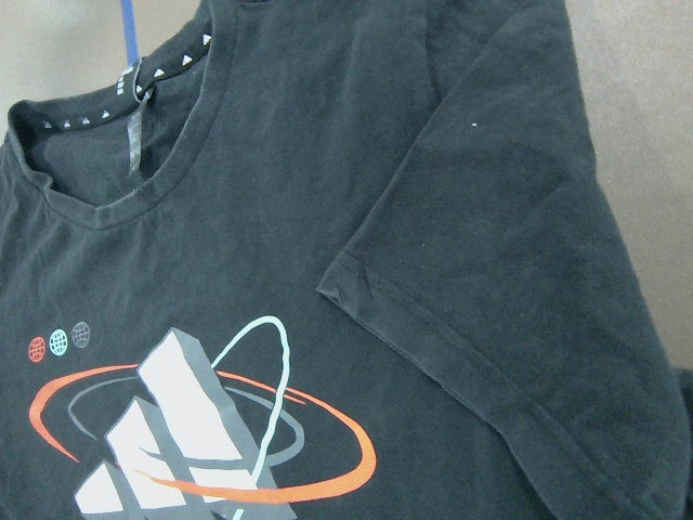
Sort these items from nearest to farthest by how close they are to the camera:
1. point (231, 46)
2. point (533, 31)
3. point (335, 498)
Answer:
1. point (533, 31)
2. point (335, 498)
3. point (231, 46)

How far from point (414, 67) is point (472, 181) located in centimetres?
6.8

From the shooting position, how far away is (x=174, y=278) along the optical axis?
30.4cm

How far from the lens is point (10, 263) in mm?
372

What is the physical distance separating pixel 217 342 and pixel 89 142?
0.175 m

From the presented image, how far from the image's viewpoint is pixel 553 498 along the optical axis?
17.9 centimetres

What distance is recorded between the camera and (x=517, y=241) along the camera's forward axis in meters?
0.205

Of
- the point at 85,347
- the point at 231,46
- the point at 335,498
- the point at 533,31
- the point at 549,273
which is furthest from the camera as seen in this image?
the point at 85,347

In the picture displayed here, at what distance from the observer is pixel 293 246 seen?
0.271 meters

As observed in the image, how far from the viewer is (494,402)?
0.676 ft

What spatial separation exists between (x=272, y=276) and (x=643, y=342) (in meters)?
0.177

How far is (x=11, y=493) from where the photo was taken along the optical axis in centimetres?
34.5

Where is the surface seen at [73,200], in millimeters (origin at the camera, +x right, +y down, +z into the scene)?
(-189, -40, 345)

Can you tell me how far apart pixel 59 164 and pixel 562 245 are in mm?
336

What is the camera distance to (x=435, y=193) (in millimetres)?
229

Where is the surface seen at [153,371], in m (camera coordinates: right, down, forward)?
(-0.119, 0.069, 0.305)

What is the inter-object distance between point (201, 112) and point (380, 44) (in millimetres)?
115

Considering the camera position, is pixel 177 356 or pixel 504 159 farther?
pixel 177 356

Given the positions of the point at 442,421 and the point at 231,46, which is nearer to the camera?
the point at 442,421

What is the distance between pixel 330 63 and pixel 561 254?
0.161 metres

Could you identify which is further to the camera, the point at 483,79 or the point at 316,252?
the point at 316,252

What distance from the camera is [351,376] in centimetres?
25.0

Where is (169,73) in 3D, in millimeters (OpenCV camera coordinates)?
(-114, -118, 320)
